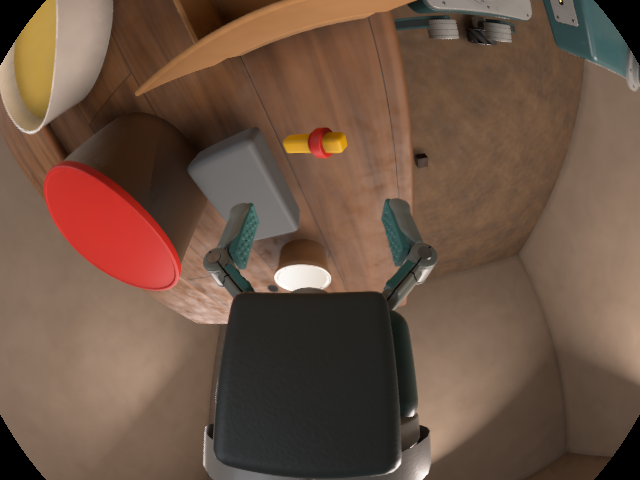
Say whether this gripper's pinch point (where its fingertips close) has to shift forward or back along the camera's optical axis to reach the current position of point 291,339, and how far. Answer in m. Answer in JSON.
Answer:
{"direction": "back", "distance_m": 0.084}

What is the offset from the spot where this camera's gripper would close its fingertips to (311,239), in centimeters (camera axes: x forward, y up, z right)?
(28.1, -1.6, -1.5)

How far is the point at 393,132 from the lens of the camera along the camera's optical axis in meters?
0.242

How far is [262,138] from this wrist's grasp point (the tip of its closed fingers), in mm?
147

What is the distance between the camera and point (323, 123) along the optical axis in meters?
0.236

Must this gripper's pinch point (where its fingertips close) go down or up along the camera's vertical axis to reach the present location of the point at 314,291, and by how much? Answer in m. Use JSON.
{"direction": "down", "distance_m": 0.027}

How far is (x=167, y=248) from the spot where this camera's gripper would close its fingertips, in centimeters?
17.8

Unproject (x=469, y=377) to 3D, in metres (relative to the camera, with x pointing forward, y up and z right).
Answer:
(1.344, -1.207, 1.312)

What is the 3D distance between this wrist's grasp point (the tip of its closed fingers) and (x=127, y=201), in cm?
17.5

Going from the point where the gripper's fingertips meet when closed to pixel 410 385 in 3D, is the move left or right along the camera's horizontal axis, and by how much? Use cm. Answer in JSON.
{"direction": "right", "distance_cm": 2.4}

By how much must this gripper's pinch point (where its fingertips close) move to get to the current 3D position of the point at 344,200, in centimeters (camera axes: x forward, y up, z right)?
(21.1, 4.3, 3.8)

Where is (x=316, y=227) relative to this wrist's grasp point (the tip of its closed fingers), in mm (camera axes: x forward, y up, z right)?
(257, 5, -6)

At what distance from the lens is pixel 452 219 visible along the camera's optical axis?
1.418 m

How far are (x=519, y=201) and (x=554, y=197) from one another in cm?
45.7

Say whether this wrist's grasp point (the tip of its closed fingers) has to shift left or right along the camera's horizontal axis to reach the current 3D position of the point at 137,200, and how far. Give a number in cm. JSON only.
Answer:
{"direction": "left", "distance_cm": 17.3}

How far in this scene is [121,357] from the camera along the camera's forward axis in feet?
3.524

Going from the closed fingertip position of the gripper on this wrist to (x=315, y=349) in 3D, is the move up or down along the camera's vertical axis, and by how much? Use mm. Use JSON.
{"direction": "down", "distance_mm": 35}

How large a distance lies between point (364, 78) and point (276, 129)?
120 millimetres

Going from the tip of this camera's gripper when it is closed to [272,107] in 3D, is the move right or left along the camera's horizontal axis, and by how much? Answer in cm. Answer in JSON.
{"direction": "left", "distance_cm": 5.4}

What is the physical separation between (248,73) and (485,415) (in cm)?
241.6
